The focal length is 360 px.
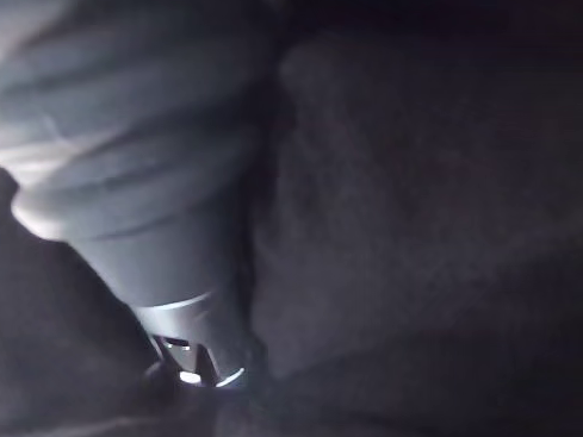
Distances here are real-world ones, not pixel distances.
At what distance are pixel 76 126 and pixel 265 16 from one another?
30mm

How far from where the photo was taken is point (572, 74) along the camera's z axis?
5.9 cm

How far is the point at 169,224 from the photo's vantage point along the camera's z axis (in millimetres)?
49

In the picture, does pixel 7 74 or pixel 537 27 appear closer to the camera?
pixel 7 74

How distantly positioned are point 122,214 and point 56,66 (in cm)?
1.8

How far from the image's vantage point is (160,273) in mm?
52

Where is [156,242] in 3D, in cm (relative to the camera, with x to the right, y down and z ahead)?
(-1.9, 0.3, 4.9)

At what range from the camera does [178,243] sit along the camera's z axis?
5.1 cm

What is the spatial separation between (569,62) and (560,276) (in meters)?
0.032

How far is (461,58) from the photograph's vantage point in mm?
61

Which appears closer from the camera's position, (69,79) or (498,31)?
(69,79)

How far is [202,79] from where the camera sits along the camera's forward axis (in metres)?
0.048

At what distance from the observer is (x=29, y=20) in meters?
0.036

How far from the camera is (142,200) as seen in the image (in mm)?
47

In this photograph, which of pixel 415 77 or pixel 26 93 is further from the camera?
pixel 415 77

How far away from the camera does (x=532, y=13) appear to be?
0.061m

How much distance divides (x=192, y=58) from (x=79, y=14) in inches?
0.51

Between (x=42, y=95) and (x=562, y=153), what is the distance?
0.070 m

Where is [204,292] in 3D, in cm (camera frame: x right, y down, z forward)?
(-1.4, 1.2, 5.7)

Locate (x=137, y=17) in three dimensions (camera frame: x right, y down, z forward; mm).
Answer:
(-18, -23, 42)

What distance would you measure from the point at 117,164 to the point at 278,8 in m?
0.032
